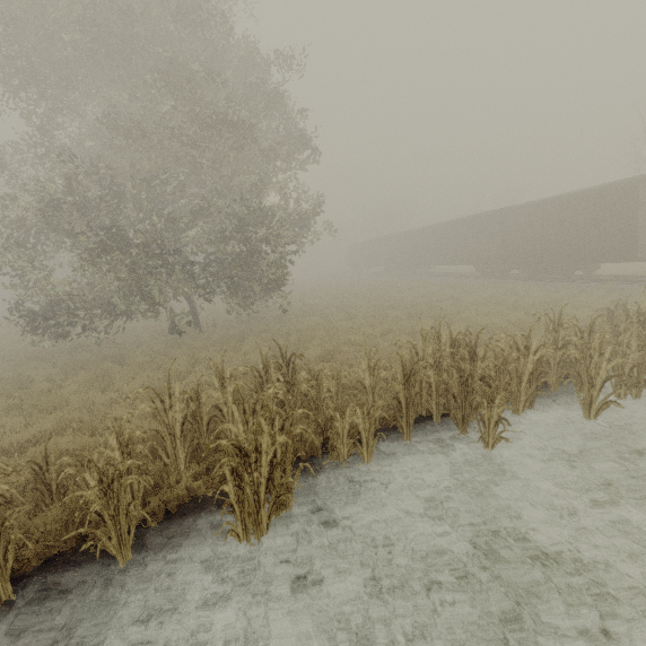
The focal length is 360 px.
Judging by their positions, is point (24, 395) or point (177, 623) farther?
point (24, 395)

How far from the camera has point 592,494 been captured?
18.1ft

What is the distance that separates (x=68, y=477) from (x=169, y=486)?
1579 mm

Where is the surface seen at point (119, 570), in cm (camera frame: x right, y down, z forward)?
(-263, 318, 457)

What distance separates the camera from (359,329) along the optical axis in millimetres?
15153

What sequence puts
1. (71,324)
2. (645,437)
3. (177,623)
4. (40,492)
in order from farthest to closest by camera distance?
(71,324)
(645,437)
(40,492)
(177,623)

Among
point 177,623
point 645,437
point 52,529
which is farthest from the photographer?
point 645,437

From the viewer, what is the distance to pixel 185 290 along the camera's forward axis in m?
14.8

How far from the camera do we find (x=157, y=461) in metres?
5.95

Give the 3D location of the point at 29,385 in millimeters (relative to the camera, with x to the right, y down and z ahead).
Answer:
(-9734, 2071, 11596)

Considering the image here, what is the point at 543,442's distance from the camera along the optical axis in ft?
22.3

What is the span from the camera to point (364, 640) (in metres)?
3.72

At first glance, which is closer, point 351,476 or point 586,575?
point 586,575

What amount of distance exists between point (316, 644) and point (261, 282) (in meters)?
15.5

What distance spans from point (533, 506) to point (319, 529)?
10.1 ft

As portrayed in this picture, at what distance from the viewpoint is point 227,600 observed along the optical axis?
4.16m

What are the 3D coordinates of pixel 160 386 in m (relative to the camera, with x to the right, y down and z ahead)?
(-4.72, 1.84, 10.31)

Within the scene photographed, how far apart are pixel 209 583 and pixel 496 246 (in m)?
26.6

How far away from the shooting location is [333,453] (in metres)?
6.58

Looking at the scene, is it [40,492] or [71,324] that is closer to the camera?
[40,492]

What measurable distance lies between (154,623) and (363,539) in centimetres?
261

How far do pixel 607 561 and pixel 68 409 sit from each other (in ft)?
37.5
